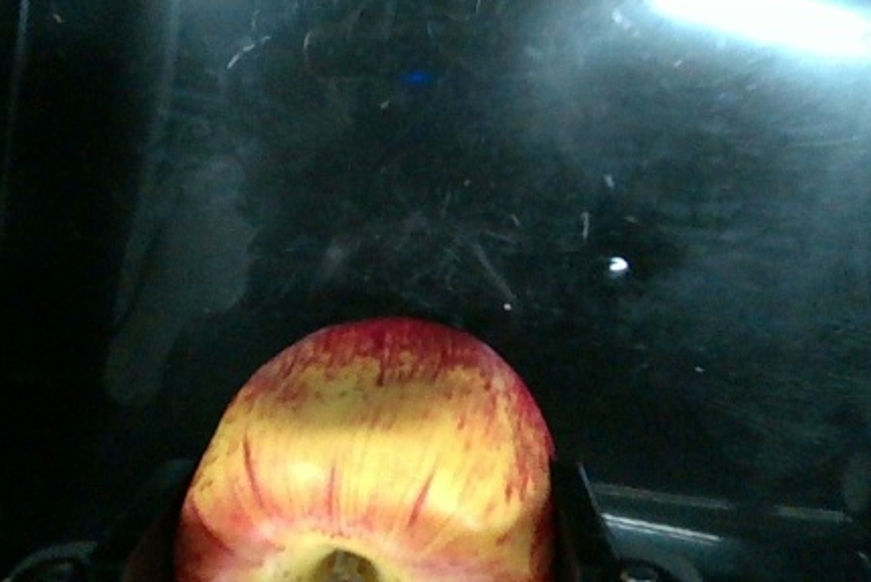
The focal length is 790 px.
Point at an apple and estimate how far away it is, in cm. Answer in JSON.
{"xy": [365, 542], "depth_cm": 12.0}
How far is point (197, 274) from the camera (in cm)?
19.4
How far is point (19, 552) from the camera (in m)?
0.212
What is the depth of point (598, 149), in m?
0.182
